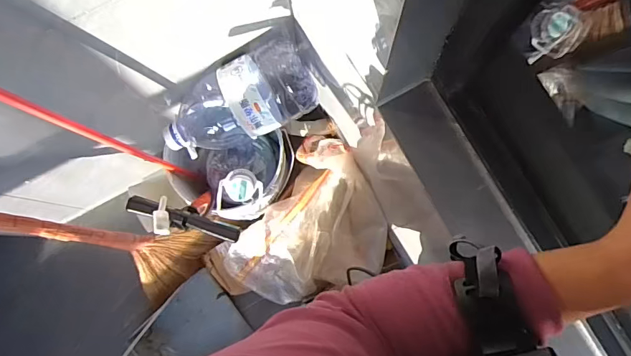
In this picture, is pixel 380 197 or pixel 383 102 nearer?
pixel 383 102

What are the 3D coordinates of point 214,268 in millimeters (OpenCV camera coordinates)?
(-302, 270, 1280)

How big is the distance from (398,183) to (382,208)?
0.270 ft

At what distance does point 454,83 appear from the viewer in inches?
25.96

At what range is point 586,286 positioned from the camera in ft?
0.879

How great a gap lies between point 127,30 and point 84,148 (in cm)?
37.8

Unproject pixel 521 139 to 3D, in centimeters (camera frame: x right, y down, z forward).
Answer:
(31.9, -5.9, 66.0)

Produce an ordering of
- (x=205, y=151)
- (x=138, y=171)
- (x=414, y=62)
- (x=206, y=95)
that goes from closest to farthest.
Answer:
(x=414, y=62), (x=206, y=95), (x=205, y=151), (x=138, y=171)

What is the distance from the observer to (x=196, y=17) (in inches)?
32.21

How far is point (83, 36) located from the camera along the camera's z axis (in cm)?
69.9

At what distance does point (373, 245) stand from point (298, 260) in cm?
21.2

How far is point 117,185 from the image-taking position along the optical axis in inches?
51.11

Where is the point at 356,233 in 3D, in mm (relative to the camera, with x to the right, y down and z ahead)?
(116, 159, 1222)

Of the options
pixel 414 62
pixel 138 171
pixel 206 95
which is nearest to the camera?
pixel 414 62

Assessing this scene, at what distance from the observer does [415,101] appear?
674 millimetres

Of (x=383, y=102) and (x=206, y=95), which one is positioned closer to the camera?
(x=383, y=102)

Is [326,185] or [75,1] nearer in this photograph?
[75,1]

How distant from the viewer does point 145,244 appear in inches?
45.61

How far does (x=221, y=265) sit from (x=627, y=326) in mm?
993

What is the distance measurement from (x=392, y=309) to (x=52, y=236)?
3.045 feet

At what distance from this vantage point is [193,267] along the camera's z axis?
1.290 meters

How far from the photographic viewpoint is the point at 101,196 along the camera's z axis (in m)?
1.296

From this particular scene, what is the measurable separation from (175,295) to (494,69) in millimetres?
1038
